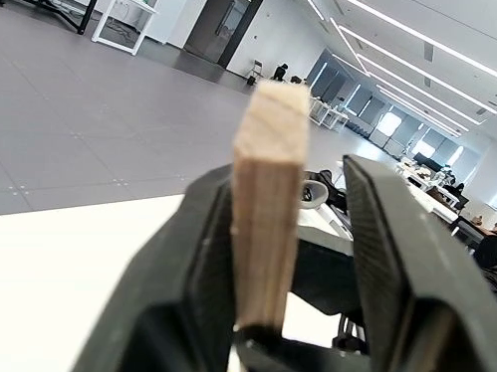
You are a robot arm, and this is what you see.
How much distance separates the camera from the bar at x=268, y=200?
7.2 cm from the camera.
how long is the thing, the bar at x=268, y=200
Best guess, 7.1 cm.
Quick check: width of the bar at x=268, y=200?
Roughly 1.6 cm.
